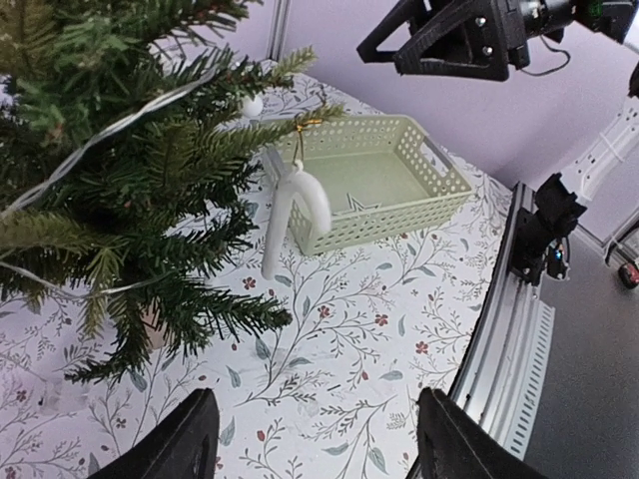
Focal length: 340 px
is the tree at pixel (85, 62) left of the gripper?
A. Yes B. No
A.
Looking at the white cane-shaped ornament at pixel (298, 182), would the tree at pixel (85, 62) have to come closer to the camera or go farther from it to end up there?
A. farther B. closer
A.
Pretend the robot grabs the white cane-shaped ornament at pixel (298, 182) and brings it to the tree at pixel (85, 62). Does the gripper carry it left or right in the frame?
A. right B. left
B.
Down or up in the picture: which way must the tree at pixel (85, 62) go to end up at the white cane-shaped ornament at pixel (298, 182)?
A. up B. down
B.
